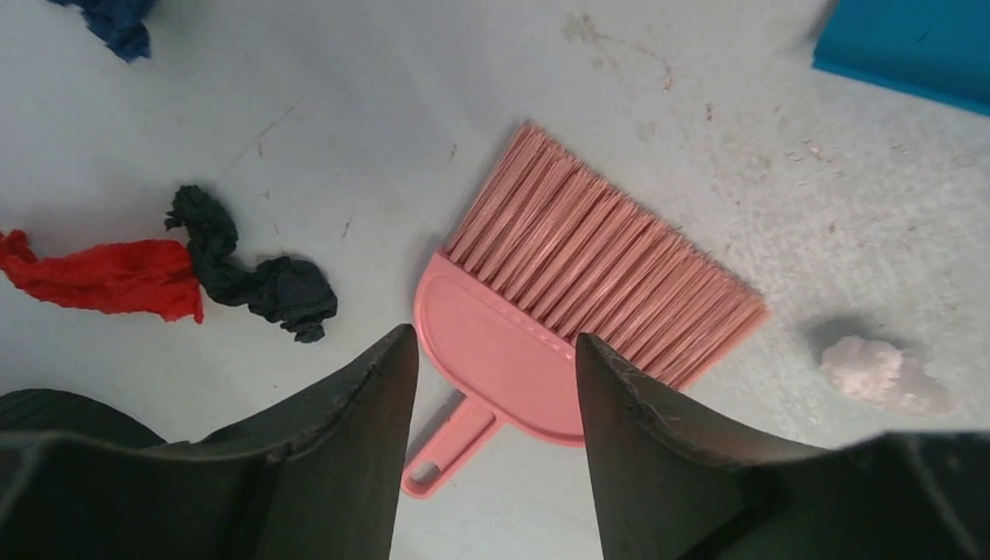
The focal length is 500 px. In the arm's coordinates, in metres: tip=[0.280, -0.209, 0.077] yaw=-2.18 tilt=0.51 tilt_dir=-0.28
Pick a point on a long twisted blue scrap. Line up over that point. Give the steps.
Long twisted blue scrap: pixel (114, 22)
Where the gripper would land: (520, 265)
Error right in the picture: about -0.150 m
Error up in the picture: about 0.093 m
Picture right, in the arm's axes = (cos(yaw), sin(yaw)) = (cos(-2.18), sin(-2.18)) = (-0.572, -0.820)
Picture up, in the arm's axes = (-sin(yaw), cos(yaw)) = (0.820, -0.572)
Move = error right * picture right + error up * picture up = -0.150 * (-0.572, -0.820) + 0.093 * (0.820, -0.572) = (0.162, 0.070) m
New position = tip + move = (0.280, -0.209) + (0.162, 0.070) = (0.442, -0.139) m
Distance to move = sqrt(0.162^2 + 0.070^2) = 0.176 m
Already lined up (within 0.02 m)? 0.176 >= 0.02, so no
